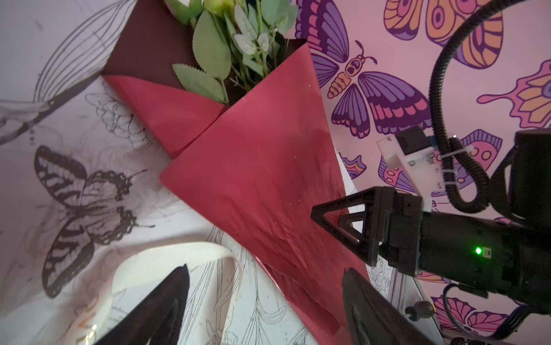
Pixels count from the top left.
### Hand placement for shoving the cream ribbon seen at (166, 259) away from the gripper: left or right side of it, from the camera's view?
right

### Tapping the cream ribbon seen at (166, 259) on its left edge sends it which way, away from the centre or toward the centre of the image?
toward the centre

